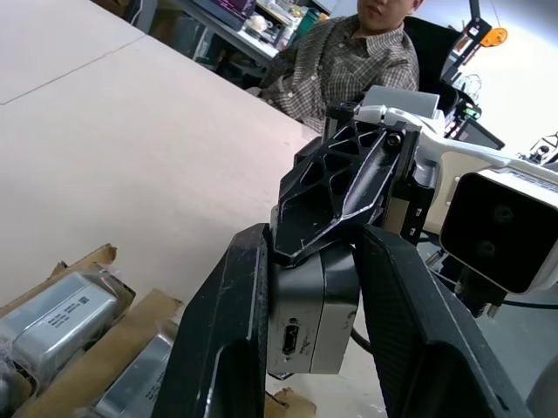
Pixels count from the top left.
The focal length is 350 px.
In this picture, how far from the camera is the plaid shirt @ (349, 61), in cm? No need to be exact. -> 99 centimeters.
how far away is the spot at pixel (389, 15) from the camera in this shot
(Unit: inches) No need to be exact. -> 36 inches.
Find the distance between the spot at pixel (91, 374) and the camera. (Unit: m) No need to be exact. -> 0.13 meters.
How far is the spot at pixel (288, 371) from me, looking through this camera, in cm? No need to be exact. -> 10 centimeters.
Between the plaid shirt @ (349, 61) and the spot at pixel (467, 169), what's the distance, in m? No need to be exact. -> 0.95 meters.
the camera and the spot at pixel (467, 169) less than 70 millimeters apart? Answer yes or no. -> No.
